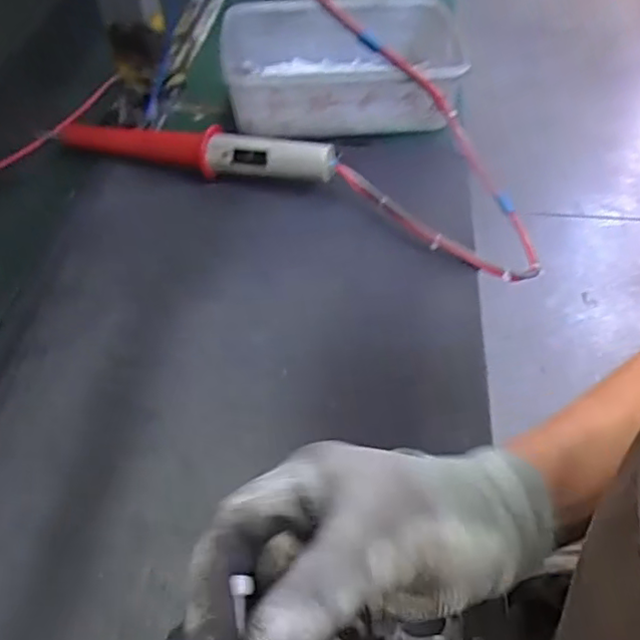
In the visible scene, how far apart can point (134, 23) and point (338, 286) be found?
0.333 meters

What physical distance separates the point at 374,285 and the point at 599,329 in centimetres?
107.0

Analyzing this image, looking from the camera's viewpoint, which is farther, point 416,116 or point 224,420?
point 416,116

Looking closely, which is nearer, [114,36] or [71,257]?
[71,257]

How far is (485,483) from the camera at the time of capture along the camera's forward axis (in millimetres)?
252

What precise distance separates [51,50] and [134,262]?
29.5cm

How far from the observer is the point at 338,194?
519 millimetres

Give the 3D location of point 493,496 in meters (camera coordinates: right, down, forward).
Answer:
(0.069, 0.070, 0.248)

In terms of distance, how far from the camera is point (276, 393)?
16.08 inches

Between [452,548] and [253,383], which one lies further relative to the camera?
[253,383]

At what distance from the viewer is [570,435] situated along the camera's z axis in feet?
0.946

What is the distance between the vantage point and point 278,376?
0.415m

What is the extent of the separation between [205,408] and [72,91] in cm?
43.5

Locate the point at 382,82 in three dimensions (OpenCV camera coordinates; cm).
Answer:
(5.5, -21.0, 54.9)

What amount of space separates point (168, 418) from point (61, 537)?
0.090m

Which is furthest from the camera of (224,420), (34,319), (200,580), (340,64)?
(340,64)

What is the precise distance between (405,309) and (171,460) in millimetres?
199

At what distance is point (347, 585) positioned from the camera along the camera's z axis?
213 millimetres

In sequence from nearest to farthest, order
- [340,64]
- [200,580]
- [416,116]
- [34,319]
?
1. [200,580]
2. [34,319]
3. [416,116]
4. [340,64]

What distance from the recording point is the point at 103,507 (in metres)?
0.353

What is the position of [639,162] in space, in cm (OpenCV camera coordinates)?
(93.4, -46.2, 181.7)

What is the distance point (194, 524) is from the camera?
34.5 centimetres

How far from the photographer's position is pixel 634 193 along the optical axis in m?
1.711
